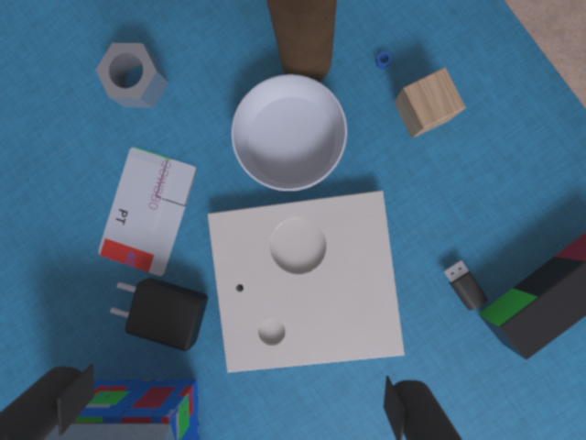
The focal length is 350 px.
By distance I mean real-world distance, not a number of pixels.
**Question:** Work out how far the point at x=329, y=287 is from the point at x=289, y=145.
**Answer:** 10.4cm

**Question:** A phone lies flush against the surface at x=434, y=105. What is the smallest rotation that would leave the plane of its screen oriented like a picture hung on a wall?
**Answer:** 90 deg

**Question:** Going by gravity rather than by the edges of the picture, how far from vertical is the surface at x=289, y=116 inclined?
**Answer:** 90 deg

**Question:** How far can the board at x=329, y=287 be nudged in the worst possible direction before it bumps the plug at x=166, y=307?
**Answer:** 1.0cm

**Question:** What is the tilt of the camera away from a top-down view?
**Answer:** 4 deg

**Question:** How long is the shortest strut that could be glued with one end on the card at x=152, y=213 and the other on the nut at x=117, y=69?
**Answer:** 3.0cm

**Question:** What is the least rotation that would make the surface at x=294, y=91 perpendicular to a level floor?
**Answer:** 22 deg

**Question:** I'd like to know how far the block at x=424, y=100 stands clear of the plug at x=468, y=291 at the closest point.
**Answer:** 9.1cm

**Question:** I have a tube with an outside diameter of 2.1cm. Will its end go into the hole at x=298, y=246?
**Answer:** yes

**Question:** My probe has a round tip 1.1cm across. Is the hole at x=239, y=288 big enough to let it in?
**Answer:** no

